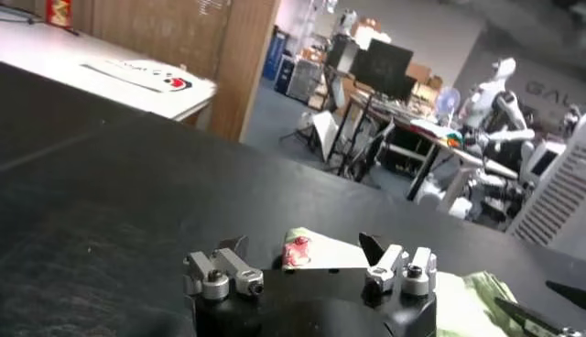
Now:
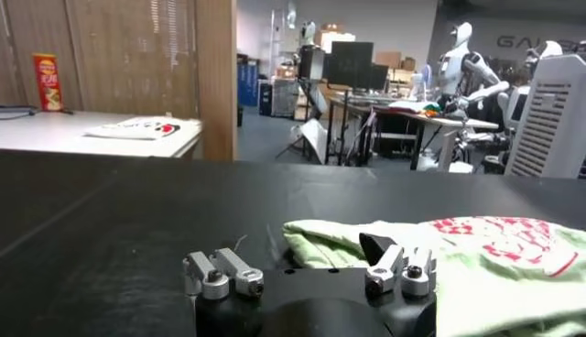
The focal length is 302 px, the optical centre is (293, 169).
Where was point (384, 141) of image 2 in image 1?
[391, 153]
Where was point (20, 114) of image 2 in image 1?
[18, 19]
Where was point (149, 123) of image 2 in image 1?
[159, 71]
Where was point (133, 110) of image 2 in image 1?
[146, 50]
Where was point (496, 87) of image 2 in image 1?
[521, 134]
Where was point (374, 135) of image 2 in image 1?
[383, 144]
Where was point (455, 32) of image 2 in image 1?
[497, 66]
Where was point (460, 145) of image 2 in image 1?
[469, 182]
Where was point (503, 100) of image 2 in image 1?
[527, 150]
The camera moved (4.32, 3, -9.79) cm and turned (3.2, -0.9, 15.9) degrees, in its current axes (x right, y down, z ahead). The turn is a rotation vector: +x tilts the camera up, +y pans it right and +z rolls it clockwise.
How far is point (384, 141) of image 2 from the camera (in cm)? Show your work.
Match in image 1: (391, 153)
Lens distortion: small
Without the rotation = (391, 153) rotated by (-3.2, 0.9, -15.9) degrees = (390, 143)
Disparity in x = 390 - 384 = 6 px, too small to triangulate
Depth by eye: about 410.8 cm
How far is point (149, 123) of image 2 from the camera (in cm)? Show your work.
Match in image 1: (159, 71)
Lens distortion: small
Without the rotation = (159, 71) rotated by (-3.2, 0.9, -15.9) degrees = (147, 128)
Disparity in y = 128 - 123 = 5 px, too small to triangulate
Depth by eye: about 94.9 cm
